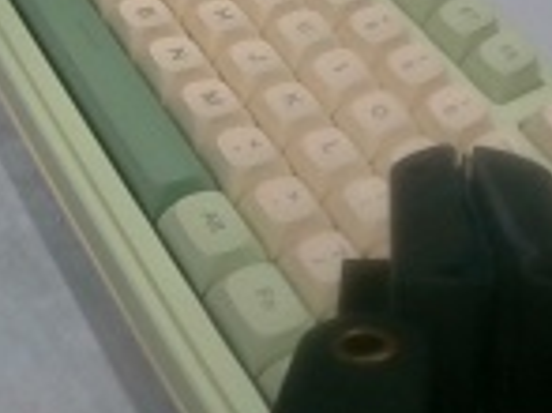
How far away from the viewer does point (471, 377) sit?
0.260ft

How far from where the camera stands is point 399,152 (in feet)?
0.691

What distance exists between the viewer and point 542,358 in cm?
7.6

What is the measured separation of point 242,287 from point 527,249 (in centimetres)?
10.7

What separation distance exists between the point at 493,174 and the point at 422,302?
2.7 cm

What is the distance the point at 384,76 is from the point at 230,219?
6.7 centimetres

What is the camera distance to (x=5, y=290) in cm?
20.9

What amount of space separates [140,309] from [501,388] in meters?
0.124

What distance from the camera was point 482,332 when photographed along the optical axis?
8.0cm

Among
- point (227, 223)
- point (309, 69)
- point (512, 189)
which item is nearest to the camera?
point (512, 189)

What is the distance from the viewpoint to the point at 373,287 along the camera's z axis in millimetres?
88

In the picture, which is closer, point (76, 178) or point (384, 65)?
point (76, 178)

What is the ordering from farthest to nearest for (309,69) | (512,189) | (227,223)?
1. (309,69)
2. (227,223)
3. (512,189)

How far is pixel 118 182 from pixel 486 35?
0.115m

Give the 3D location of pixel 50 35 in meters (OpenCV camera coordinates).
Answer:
(-0.059, -0.046, 0.231)

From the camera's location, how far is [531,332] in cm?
7.5

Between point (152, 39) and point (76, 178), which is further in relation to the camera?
point (152, 39)

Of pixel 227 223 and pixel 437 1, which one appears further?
pixel 437 1

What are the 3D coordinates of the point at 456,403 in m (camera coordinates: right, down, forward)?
(0.018, 0.019, 0.079)

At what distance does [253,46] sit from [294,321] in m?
0.088

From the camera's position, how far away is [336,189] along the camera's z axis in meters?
0.203

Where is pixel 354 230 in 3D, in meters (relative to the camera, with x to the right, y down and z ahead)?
(0.020, 0.006, 0.197)

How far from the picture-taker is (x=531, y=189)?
0.093 meters
